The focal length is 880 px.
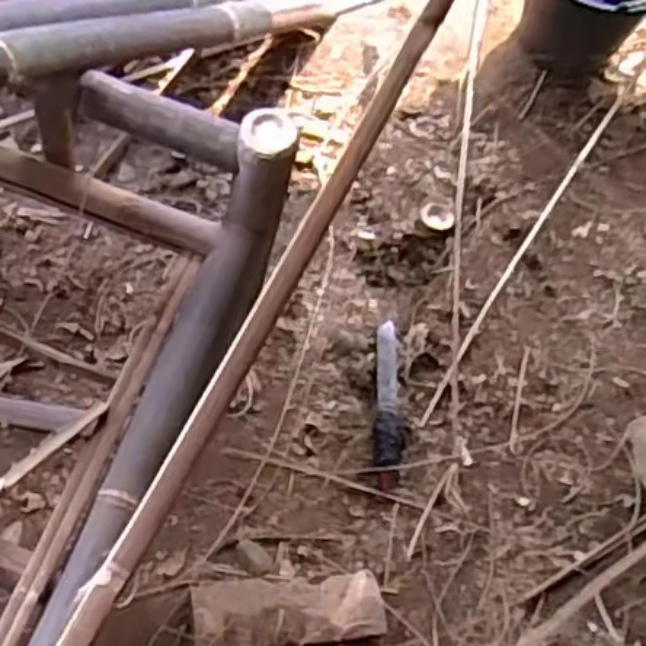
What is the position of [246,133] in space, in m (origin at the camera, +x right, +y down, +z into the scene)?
(-0.096, -0.227, 1.092)

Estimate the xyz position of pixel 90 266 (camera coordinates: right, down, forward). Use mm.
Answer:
(-406, -97, 1509)

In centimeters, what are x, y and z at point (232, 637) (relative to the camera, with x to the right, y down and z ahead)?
(-13.1, 45.9, 122.9)

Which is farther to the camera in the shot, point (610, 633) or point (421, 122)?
point (421, 122)

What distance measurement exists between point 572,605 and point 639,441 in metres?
0.296

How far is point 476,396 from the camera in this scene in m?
1.529

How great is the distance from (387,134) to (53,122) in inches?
29.98

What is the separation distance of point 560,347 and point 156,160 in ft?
2.577

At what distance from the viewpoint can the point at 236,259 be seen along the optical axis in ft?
3.722

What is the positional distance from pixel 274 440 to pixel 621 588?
599 mm

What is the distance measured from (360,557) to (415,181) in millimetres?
715

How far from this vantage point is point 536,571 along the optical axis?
1.410m

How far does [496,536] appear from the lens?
1.426m

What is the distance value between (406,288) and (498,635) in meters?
0.601

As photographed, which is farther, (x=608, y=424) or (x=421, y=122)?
(x=421, y=122)

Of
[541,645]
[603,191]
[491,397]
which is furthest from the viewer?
[603,191]

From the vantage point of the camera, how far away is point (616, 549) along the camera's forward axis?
1.452 meters

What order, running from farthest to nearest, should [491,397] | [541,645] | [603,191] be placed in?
[603,191] > [491,397] > [541,645]

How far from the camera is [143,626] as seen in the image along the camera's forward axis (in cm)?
124.7

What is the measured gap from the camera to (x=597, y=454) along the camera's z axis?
1511mm

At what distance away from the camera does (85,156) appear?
1621 mm

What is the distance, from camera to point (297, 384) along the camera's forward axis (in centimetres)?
147.2

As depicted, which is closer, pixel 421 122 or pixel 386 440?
pixel 386 440
